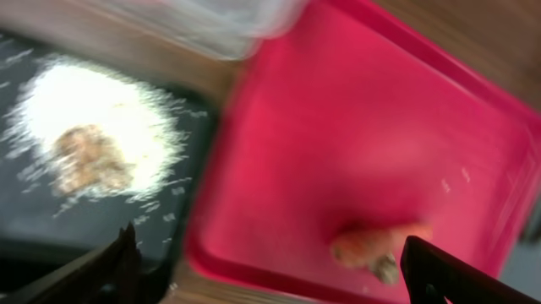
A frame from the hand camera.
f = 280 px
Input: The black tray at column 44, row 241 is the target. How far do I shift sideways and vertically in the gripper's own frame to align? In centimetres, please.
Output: Left 19.0 centimetres and down 9.5 centimetres.
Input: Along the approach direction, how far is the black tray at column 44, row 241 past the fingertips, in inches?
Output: 4.0 inches.
